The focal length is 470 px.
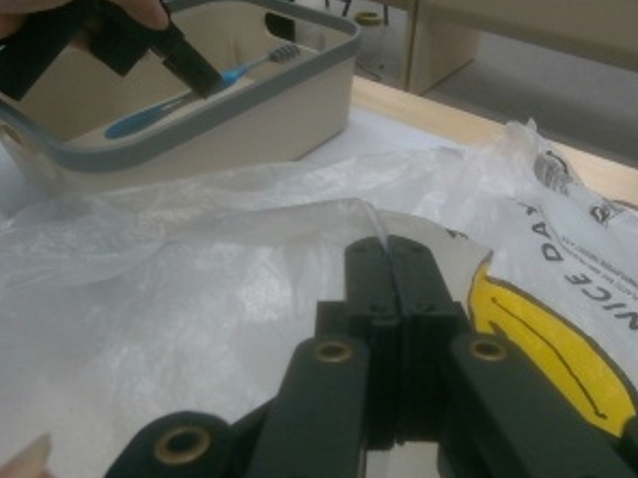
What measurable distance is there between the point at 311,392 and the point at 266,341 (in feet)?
0.718

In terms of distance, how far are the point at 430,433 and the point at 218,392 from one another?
0.195m

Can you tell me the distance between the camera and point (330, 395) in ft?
0.203

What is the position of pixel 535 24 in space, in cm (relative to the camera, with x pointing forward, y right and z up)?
(150.2, 71.1, 70.3)

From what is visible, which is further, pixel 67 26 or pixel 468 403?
pixel 67 26

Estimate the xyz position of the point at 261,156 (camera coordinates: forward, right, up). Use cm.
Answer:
(37.2, -4.4, 6.5)

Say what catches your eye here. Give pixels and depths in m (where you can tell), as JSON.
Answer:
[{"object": "bin", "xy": [242, 119], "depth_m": 0.335}, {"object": "toothbrush", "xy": [145, 115], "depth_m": 0.464}, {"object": "clear plastic bag", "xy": [154, 298]}]

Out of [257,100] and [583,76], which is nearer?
[257,100]

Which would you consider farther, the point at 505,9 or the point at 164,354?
the point at 505,9

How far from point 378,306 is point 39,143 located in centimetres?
27.8

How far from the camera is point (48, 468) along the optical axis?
228 millimetres

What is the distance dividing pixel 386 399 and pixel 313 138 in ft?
1.165

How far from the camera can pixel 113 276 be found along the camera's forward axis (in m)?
0.316

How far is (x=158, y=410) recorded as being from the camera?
0.249 meters

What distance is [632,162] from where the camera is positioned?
5.447ft

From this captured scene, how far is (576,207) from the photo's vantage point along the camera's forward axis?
29.5 centimetres

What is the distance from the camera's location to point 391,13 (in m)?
2.578

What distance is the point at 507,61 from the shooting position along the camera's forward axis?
2.251 m
